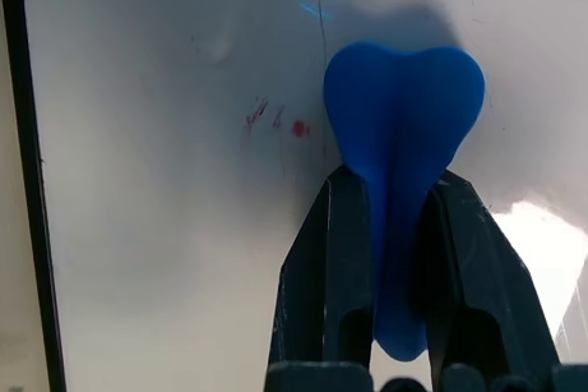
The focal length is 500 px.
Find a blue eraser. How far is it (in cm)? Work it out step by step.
Location: (401, 114)
Edges: (392, 355), (405, 51)
Apparent size = √((405 − 392)² + (355 − 51)²) = 304 px
Actual size ≈ 7.0 cm
Distance from the camera = focal length × actual size ÷ apparent size = 500 × 7.0 ÷ 304 = 11.5 cm
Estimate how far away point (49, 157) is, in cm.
13.2
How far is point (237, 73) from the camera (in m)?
0.13
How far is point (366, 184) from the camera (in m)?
0.11
